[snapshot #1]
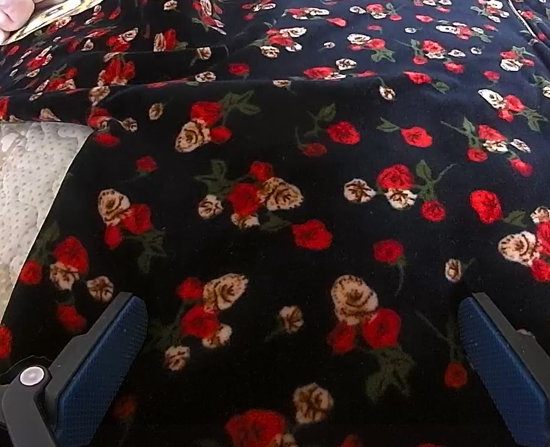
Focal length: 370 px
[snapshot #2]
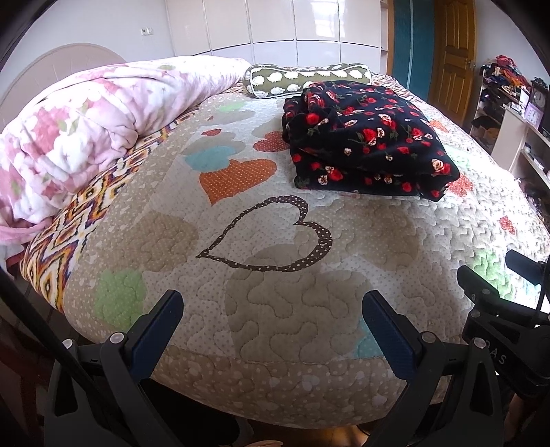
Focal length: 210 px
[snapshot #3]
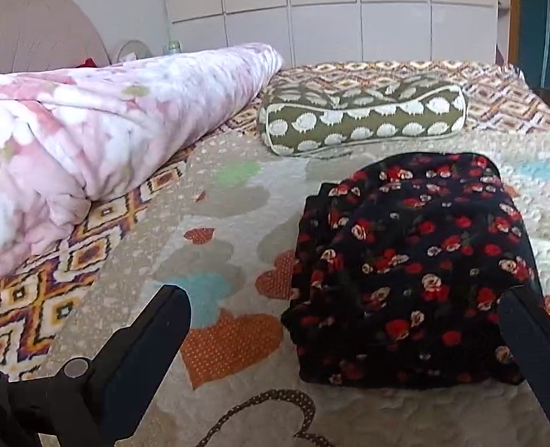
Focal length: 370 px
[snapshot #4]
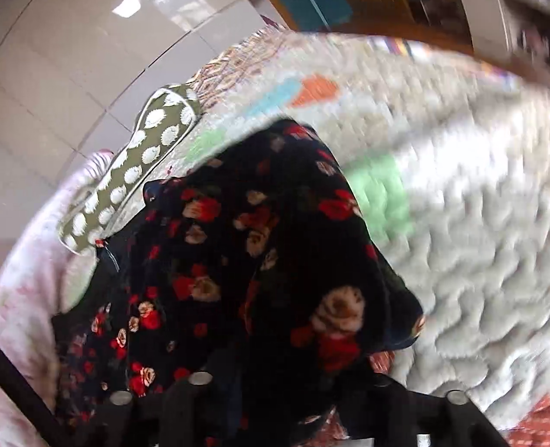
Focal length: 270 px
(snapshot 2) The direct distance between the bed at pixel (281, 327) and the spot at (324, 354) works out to 4.0 centimeters.
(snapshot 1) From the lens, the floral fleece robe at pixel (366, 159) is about 14.0 centimeters away.
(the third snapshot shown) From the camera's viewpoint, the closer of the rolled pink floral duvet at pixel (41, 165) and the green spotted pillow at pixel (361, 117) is the rolled pink floral duvet.
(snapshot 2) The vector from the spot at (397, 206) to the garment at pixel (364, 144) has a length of 8.6 centimeters.
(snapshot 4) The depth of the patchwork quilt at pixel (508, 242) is 10.4 centimeters.
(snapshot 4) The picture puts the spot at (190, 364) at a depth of 12.0 centimeters.
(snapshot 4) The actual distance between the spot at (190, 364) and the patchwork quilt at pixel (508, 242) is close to 18.5 centimeters.
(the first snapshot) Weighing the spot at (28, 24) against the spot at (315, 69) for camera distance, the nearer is the spot at (315, 69).
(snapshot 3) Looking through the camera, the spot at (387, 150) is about 66.0 centimeters away.
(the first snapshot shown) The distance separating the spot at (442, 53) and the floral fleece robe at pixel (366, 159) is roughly 10.8 centimeters.
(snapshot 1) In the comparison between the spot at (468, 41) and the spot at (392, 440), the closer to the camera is the spot at (392, 440).
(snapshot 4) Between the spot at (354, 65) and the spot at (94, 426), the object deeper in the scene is the spot at (354, 65).
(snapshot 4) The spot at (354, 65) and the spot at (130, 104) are 196.9 centimeters apart.
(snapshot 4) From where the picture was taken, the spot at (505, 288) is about 9.4 centimeters away.
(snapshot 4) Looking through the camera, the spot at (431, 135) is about 14.7 centimeters away.
